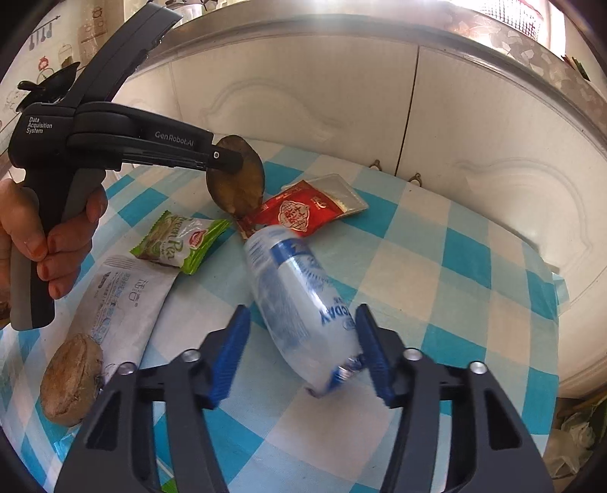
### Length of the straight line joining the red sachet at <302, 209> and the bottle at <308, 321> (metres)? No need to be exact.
About 0.10 metres.

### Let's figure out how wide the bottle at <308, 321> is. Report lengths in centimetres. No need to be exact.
About 4 centimetres.

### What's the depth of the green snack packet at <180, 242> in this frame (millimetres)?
About 156 millimetres.

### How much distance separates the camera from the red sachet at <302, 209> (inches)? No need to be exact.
About 7 inches.

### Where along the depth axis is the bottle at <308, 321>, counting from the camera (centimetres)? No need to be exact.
About 10 centimetres.

